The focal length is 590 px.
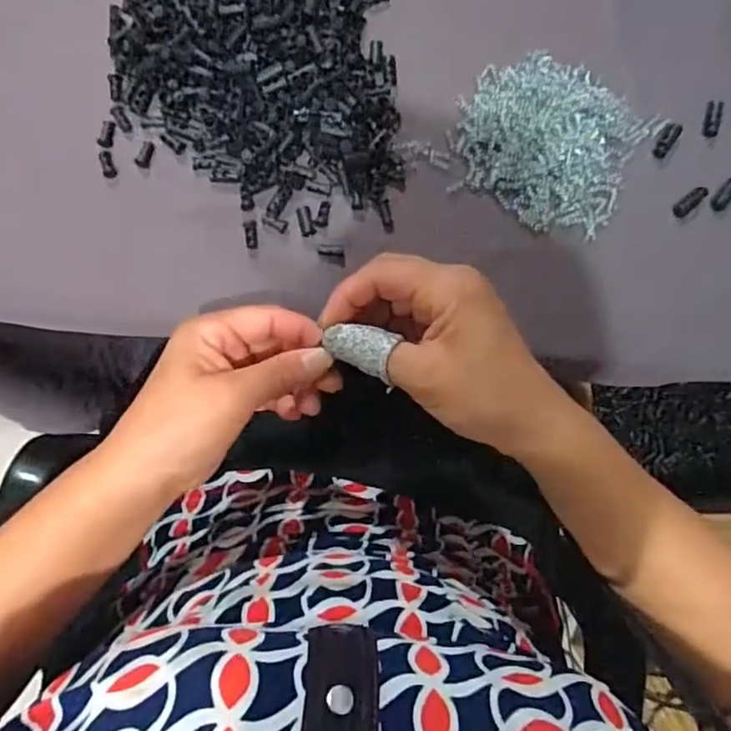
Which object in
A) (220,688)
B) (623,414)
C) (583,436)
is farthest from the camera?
(623,414)

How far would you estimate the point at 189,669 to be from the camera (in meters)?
0.228

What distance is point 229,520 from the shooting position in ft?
1.318

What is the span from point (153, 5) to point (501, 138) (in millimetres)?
233

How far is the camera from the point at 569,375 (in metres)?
0.381

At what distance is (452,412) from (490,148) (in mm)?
198

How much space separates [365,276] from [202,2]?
218mm

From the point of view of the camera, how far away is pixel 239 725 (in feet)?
0.704

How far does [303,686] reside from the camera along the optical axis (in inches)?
9.05

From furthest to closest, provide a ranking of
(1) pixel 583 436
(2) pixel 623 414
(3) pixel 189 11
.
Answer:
(2) pixel 623 414 > (3) pixel 189 11 > (1) pixel 583 436

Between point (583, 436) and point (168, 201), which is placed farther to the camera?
point (168, 201)

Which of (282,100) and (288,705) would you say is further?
(282,100)

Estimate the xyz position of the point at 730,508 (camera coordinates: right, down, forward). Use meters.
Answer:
(0.507, 0.199, 0.824)

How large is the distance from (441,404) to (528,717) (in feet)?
0.442

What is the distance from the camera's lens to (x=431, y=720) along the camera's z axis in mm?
228

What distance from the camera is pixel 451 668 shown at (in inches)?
9.74

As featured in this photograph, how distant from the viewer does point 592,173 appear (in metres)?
0.389

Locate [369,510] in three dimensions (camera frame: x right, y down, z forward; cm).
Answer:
(0.3, 9.9, 40.6)

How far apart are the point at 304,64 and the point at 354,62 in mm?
33

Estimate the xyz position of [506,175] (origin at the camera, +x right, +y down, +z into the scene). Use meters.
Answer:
(0.093, -0.125, 0.391)

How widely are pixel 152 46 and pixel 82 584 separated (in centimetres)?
32.0

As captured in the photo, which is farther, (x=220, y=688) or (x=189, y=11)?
(x=189, y=11)

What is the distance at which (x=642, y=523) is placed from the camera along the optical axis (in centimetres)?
29.0
